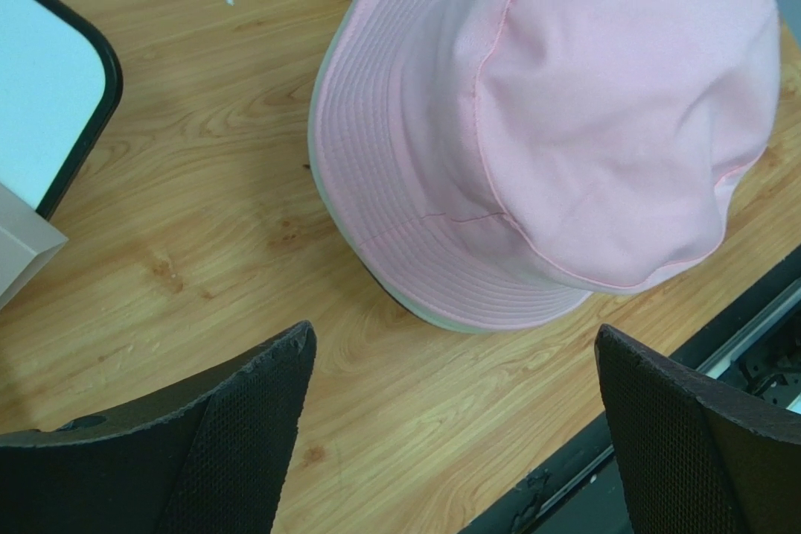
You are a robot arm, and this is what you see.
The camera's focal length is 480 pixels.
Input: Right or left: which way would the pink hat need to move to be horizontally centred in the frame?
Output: left
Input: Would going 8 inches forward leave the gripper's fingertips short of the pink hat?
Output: Nope
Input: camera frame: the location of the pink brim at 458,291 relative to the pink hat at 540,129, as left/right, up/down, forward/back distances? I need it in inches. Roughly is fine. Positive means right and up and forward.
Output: [-1, -3, 3]
